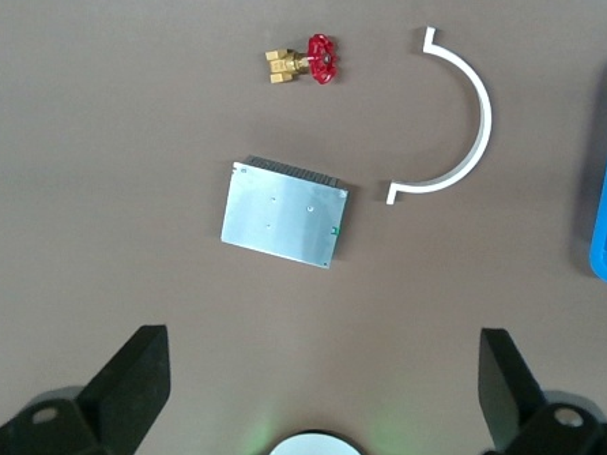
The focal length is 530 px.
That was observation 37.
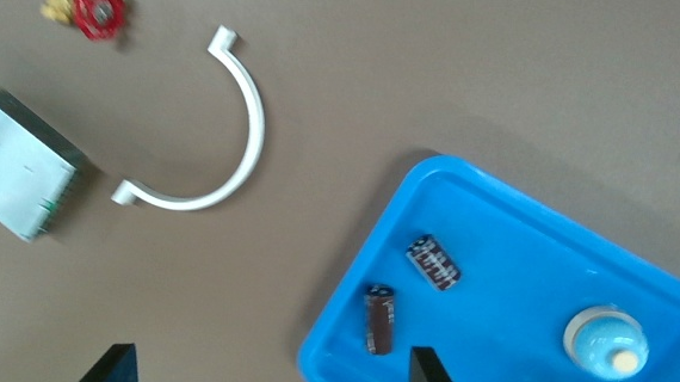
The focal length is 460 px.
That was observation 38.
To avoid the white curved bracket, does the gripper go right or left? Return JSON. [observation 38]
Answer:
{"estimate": "right"}
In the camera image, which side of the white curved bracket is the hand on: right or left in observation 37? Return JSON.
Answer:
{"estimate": "left"}
